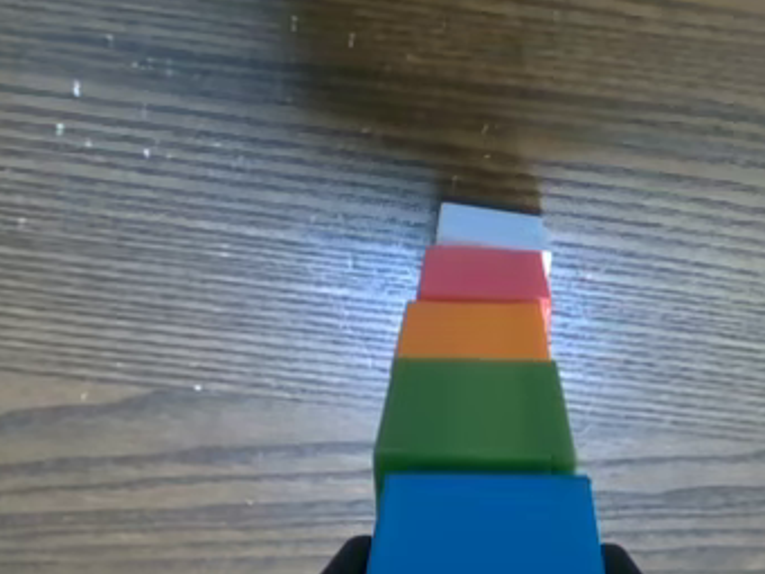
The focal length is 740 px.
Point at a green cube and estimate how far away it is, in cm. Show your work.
Location: (475, 417)
Edges: (380, 427), (563, 406)
Apparent size = sqrt((563 - 380)**2 + (427 - 406)**2) = 184 px
Physical size ~ 2.6 cm
Distance from the camera = focal length * physical size / apparent size = 740 * 2.6 / 184 = 10.5 cm
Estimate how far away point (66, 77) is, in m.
0.172
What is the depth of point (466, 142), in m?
0.179
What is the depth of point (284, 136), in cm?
17.8
